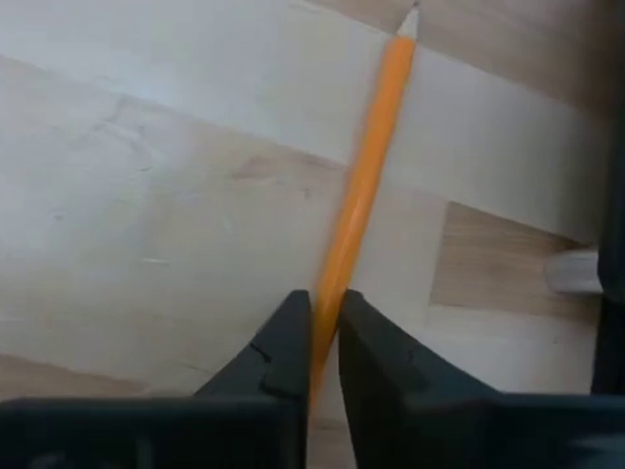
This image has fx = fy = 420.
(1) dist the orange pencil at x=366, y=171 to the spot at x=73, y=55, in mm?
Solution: Just about 76 mm.
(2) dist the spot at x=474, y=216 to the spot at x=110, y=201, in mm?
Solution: Just about 95 mm.
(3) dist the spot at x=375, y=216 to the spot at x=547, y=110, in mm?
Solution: Just about 65 mm.
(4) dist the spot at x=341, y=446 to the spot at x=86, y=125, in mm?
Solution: Just about 98 mm.
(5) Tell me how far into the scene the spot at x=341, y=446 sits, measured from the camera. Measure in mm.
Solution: Looks like 104 mm.
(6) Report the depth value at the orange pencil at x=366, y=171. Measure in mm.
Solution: Its depth is about 110 mm.
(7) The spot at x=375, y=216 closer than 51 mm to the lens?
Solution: no
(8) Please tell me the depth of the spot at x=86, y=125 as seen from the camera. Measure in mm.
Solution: Somewhere near 94 mm.
